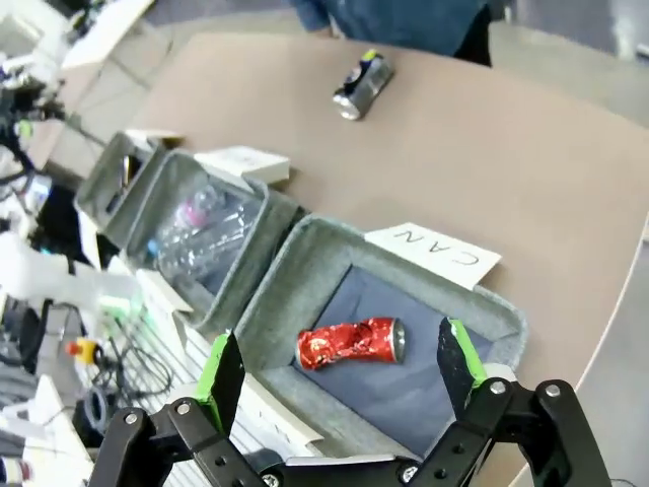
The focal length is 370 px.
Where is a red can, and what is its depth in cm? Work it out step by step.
Pixel: (350, 344)
Edges: (297, 348), (403, 338)
Apparent size = sqrt((403 - 297)^2 + (348 - 338)^2) = 106 px
Physical size ≈ 12.8 cm
Depth = focal length * physical size / apparent size = 370 * 12.8 / 106 = 44.7 cm
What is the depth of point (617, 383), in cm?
85.7
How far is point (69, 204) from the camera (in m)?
1.57
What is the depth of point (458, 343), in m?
0.12
